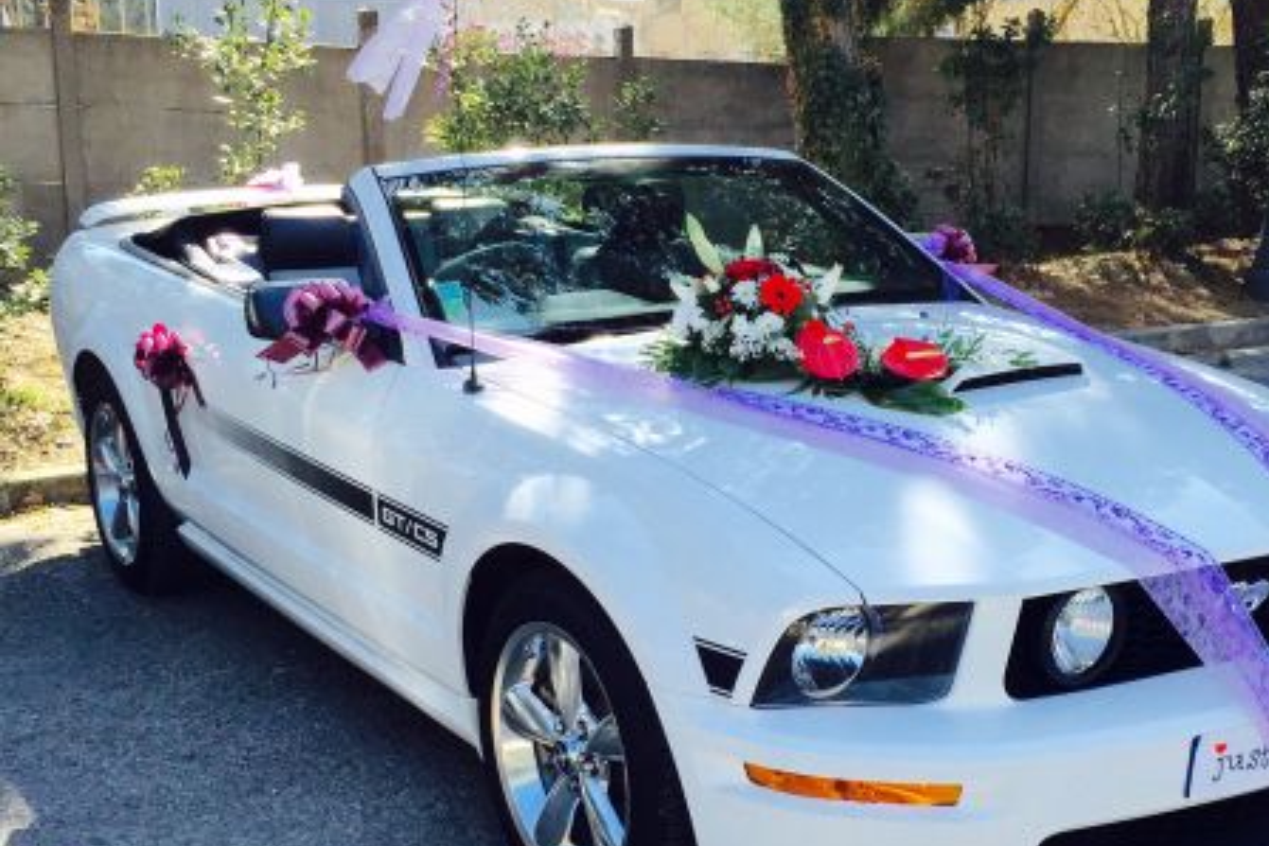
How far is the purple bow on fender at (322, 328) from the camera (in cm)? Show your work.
Edge pixels: (259, 353), (388, 353)
True size ≈ 31.6 cm
Size in pixels = 388 - 259 = 129 px
Focal length ≈ 1610 px
Depth = focal length × true size / size in pixels = 1610 × 31.6 / 129 = 394.4 cm
